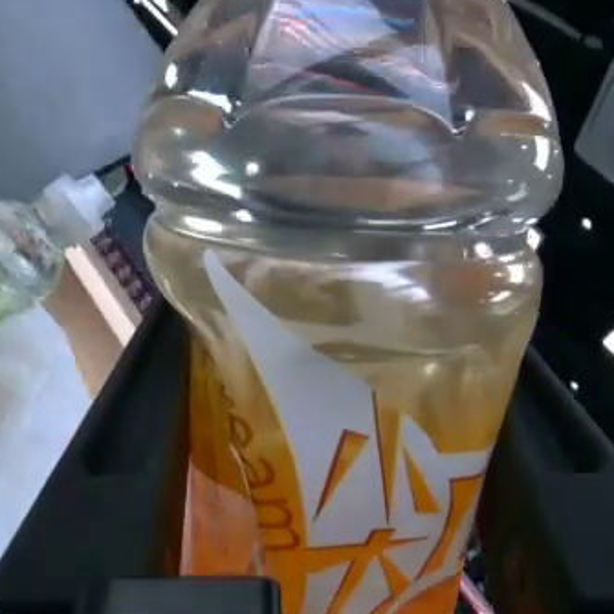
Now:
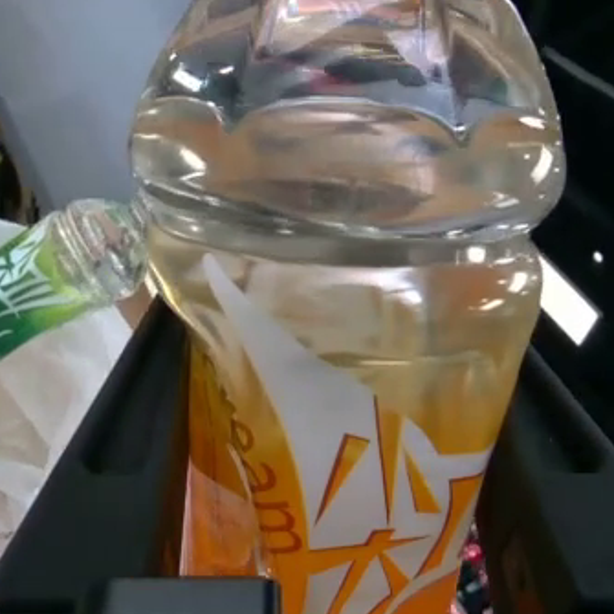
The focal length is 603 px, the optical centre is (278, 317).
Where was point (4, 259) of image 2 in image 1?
out of view
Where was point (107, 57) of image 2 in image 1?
[4, 31]
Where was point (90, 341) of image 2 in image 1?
[17, 342]
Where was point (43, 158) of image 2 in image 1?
out of view
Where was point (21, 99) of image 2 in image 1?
out of view
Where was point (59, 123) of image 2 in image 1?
out of view
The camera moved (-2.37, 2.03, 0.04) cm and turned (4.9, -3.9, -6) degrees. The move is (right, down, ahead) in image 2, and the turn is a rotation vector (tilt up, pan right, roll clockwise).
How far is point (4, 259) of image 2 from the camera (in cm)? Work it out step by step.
Match in image 1: out of view, so can't triangulate
Depth ≈ 36.6 cm
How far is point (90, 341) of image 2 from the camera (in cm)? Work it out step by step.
Match in image 1: (17, 342)
Lens distortion: small
With the camera's turn undone = (17, 342) rotated by (-4.9, 3.9, 6) degrees = (59, 368)
Parallax in x = 59 - 90 = -31 px
Pixels from centre = 59 - 278 = -219 px
Depth = (focal length * move right - pixels from centre * move ahead) / parallax = (603 * (-2.37) - (-219) * 0.04) / (-31) = (-1429.11 - (-8.76)) / (-31) = -1420.35 / (-31) = 45.8 cm
